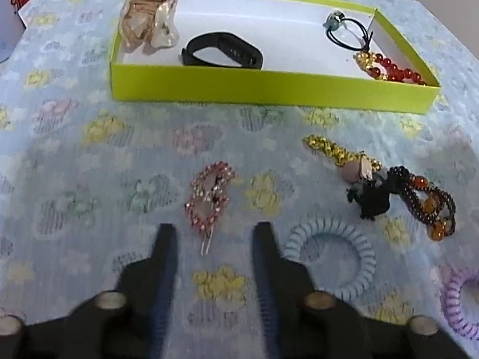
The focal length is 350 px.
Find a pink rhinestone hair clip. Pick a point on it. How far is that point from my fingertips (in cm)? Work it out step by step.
Where the fingertips would meet: at (212, 233), depth ≈ 13.1 cm
Pink rhinestone hair clip: at (206, 203), depth ≈ 19.8 cm
Ahead = object depth - fingertip depth = 19.8 - 13.1 = 6.7 cm
Right of the fingertips ≈ -0.3 cm
Down from the fingertips ≈ 0.0 cm
Total distance = sqrt(ahead^2 + right^2 + down^2) = sqrt(6.7^2 + (-0.3)^2 + 0.0^2) = 6.7 cm
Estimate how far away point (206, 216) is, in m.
0.192
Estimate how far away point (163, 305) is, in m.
0.086
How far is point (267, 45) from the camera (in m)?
0.322
